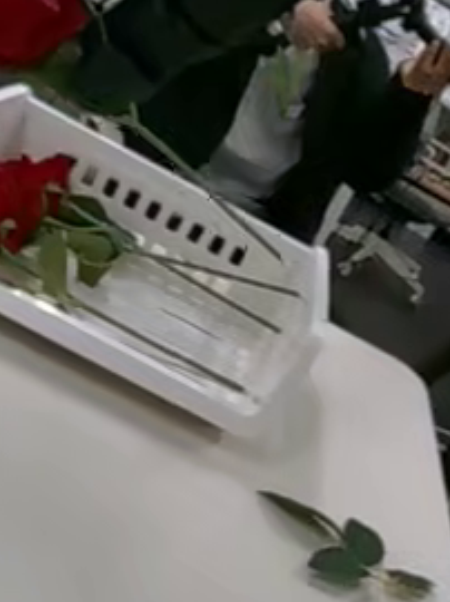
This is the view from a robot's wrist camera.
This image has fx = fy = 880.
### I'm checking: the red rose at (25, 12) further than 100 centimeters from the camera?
Nope.

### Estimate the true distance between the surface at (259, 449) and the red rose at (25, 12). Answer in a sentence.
I get 39.2 centimeters.

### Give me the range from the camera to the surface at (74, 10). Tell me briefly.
59.4 centimeters, roughly.

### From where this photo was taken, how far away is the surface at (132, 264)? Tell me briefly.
Approximately 91.2 centimeters.

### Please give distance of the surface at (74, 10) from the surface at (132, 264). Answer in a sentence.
They're about 35.6 centimeters apart.

